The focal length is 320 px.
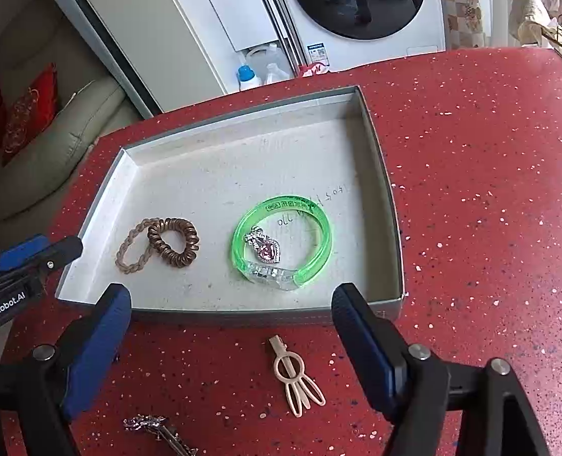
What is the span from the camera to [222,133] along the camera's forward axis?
33.0 cm

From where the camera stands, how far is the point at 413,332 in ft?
0.591

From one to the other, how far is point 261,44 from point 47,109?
94.8 cm

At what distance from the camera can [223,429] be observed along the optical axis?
0.574 ft

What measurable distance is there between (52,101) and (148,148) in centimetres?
112.8

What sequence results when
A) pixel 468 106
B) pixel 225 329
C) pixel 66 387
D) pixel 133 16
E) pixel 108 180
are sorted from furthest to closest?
pixel 133 16 → pixel 108 180 → pixel 468 106 → pixel 225 329 → pixel 66 387

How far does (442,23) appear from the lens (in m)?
0.928

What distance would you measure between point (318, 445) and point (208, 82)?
1021 mm

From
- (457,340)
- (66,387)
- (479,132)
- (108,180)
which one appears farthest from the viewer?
(108,180)

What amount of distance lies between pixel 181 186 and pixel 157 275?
10.5cm

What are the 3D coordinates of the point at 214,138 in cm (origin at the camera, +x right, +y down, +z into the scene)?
(-7.3, -10.0, 33.6)

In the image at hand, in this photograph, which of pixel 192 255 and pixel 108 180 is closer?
pixel 192 255

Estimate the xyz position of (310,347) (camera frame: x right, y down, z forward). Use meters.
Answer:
(0.021, 0.078, 0.195)

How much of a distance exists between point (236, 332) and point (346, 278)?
0.085 m

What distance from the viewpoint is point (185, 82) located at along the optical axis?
933 millimetres

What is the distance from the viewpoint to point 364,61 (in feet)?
3.605

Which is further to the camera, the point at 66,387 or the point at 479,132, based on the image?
the point at 479,132

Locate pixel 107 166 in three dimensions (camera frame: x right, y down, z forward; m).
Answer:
(-0.259, -0.091, 0.415)

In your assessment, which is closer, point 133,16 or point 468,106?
point 468,106

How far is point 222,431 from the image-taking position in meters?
0.175

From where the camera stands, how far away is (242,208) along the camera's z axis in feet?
0.901

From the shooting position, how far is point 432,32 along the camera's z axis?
964 mm

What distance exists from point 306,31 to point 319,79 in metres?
0.838
